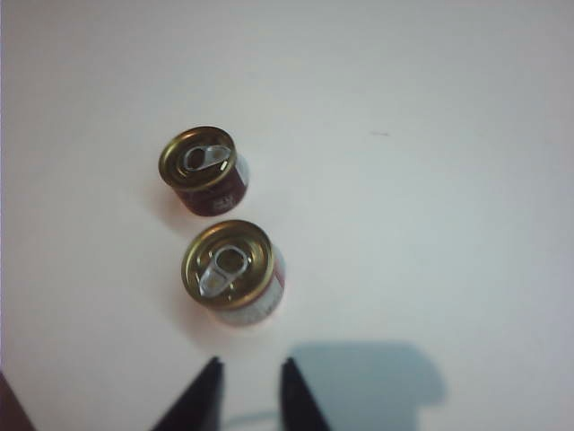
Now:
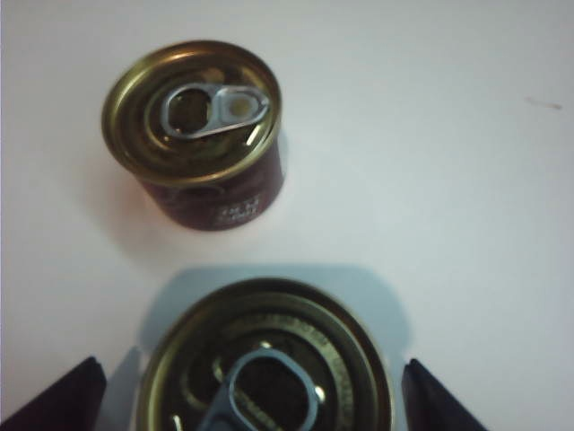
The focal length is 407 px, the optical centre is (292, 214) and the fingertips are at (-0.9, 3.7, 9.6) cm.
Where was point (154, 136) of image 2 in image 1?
[181, 171]
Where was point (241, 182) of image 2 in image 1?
[221, 187]
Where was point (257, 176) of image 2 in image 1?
[228, 184]
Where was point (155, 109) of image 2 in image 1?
[181, 159]
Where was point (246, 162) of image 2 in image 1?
[221, 176]
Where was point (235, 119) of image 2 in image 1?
[215, 159]
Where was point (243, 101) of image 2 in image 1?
[218, 151]
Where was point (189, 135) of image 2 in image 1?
[196, 169]
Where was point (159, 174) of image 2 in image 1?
[184, 186]
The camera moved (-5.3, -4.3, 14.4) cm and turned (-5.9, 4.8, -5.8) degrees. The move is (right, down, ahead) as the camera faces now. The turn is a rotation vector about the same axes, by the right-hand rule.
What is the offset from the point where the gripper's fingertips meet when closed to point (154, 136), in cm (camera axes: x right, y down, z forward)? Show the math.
Same point in image 1: (181, 171)
Lens distortion: small
With the camera's turn undone = (181, 171) rotated by (5.9, -4.8, 5.8) degrees = (148, 113)
Disparity in y = 113 - 136 = -23 px
Pixels from centre = 113 - 214 = -101 px
Depth = (focal length * move down - pixels from centre * move ahead) / disparity = (407 * (-4.3) - (-101) * 14.4) / (-23) = (-1750.1 - (-1454.4)) / (-23) = -295.7 / (-23) = 12.9 cm
Right of the camera = (x - centre x) * depth / focal length = (154 - 292) * 12.9 / 407 = -4.4 cm
Down from the camera = (y - centre y) * depth / focal length = (136 - 214) * 12.9 / 407 = -2.5 cm
From the fingertips = (right, down, depth) - fingertips = (-4.4, -2.5, 12.9) - (-0.9, 3.7, 9.6) = (-3.5, -6.2, 3.3) cm
Between the fingers? no
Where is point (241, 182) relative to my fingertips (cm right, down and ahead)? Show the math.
Same point in image 1: (221, 187)
Lens distortion: small
With the camera's turn undone = (221, 187) rotated by (5.9, -4.8, 5.8) degrees = (189, 135)
Disparity in x = 189 - 241 = -52 px
Pixels from centre = 189 - 292 = -103 px
Depth = (focal length * move right - pixels from centre * move ahead) / disparity = (407 * (-5.3) - (-103) * 14.4) / (-52) = (-2157.1 - (-1483.2)) / (-52) = -673.9 / (-52) = 13.0 cm
Right of the camera = (x - centre x) * depth / focal length = (241 - 292) * 13.0 / 407 = -1.6 cm
Down from the camera = (y - centre y) * depth / focal length = (182 - 214) * 13.0 / 407 = -1.0 cm
From the fingertips = (right, down, depth) - fingertips = (-1.6, -1.0, 13.0) - (-0.9, 3.7, 9.6) = (-0.7, -4.7, 3.4) cm
Between the fingers? no
